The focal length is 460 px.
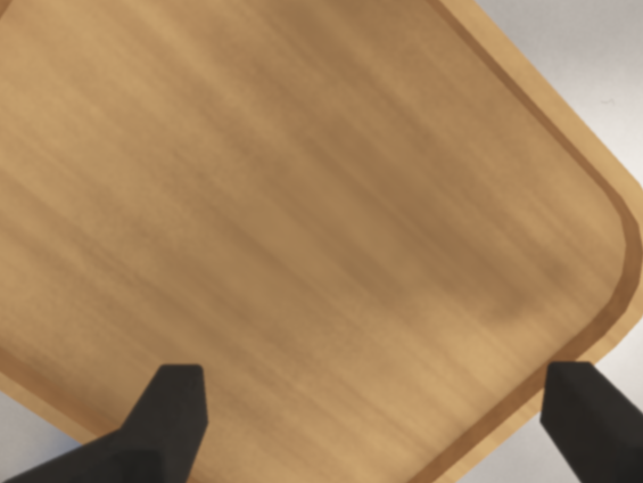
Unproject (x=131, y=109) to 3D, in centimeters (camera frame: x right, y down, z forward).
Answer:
(-5.1, -3.5, 12.4)

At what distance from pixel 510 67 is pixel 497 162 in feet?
0.083

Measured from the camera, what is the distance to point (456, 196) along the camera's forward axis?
0.131m

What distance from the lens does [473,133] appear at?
12.6cm

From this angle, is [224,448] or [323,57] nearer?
[323,57]

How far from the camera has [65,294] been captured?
0.138 meters

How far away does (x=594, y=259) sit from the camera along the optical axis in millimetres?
137

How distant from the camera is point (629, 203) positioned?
0.124m

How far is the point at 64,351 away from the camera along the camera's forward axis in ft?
0.469

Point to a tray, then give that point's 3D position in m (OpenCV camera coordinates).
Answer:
(283, 224), at (-0.011, -0.005, 0.133)

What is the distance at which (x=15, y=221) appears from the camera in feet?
0.432

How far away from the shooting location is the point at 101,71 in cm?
12.1

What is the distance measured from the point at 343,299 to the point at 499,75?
0.245ft

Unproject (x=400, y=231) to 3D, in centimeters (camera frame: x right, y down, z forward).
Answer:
(2.3, -0.3, 13.4)

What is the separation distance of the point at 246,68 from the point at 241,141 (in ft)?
0.061

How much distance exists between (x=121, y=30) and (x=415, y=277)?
104 mm
